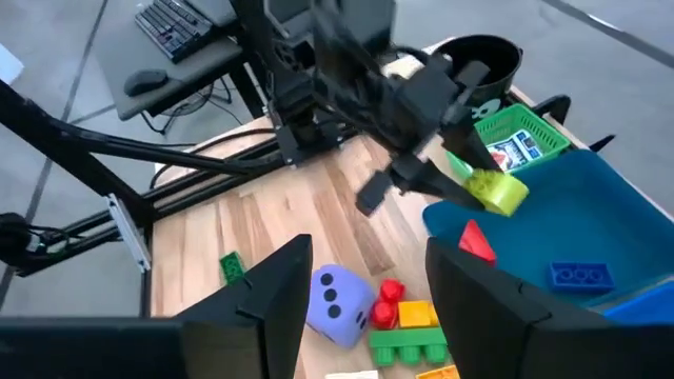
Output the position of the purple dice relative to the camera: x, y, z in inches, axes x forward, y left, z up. 16.7, -0.2, -5.0
